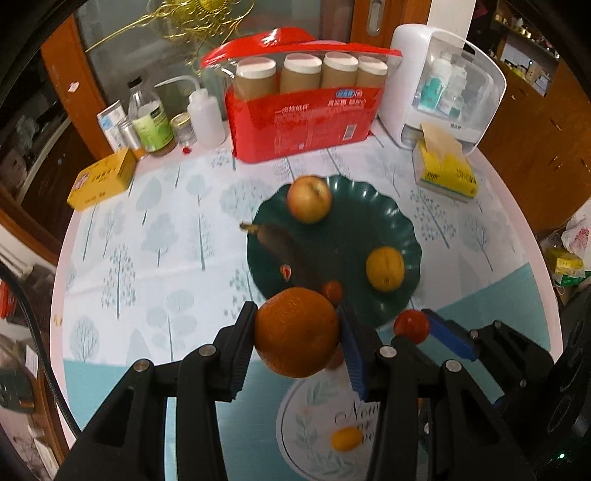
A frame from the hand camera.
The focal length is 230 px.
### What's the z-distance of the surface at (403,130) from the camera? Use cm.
38.2 cm.

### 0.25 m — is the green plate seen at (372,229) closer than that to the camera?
No.

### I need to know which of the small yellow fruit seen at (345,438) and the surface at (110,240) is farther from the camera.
The surface at (110,240).

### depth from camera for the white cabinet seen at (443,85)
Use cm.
32.1 cm.

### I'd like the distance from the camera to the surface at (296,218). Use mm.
313 mm.

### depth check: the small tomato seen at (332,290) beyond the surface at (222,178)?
No.

